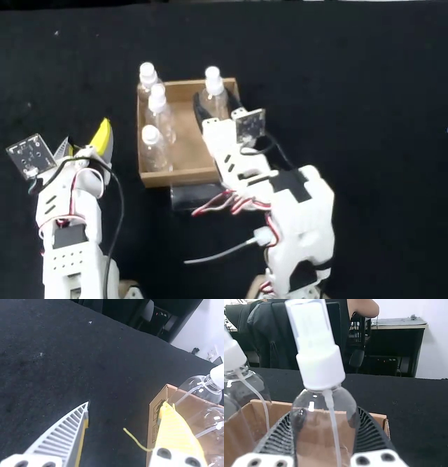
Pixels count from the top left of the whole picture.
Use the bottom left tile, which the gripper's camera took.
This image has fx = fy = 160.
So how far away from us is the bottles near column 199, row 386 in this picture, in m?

0.164

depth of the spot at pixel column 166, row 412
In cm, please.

11.8

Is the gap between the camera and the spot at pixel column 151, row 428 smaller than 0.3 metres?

Yes

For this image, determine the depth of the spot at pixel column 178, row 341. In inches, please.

66.6

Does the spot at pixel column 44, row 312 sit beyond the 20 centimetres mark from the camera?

Yes

